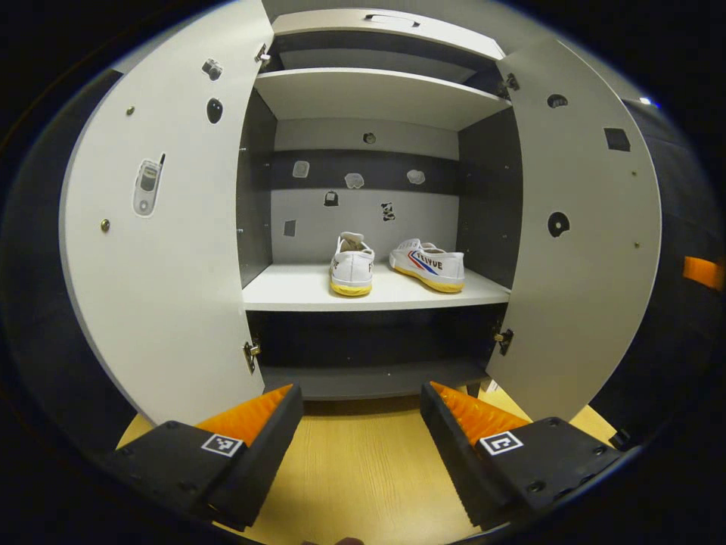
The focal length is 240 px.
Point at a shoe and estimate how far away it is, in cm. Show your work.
Location: (350, 267)
Opposite edges: (331, 262), (372, 266)
Span in the image = √((372 - 331)² + (266 - 262)²) = 41 px
True span ≈ 6.7 cm
Depth = focal length · true span / span in the image = 240 · 6.7 / 41 = 39.2 cm
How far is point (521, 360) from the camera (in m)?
0.313
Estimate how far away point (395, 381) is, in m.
0.416
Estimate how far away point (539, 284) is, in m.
0.292
